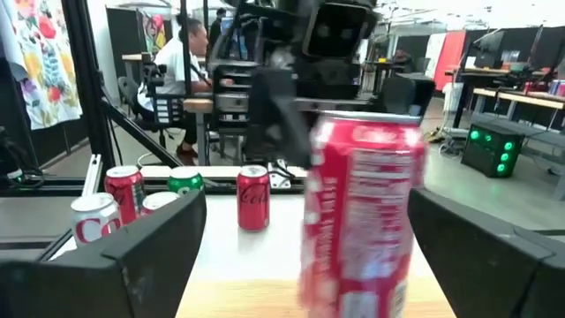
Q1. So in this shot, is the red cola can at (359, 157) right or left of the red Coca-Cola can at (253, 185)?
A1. Right

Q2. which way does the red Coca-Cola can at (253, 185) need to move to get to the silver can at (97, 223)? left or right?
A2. Left

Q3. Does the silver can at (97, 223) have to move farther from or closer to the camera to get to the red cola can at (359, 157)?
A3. Closer

